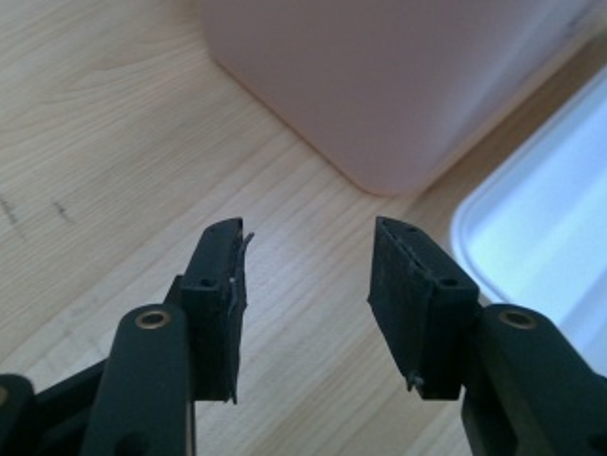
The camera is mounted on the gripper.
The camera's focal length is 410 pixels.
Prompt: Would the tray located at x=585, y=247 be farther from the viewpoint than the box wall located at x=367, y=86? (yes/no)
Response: Yes

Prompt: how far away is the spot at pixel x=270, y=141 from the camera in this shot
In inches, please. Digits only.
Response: 8.5

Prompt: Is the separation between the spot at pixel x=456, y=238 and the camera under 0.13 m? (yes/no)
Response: No

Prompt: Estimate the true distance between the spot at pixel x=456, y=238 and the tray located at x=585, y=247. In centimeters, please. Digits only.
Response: 8.0

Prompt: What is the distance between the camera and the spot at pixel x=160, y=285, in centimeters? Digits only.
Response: 18.1

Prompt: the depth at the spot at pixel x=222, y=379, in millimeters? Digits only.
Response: 77

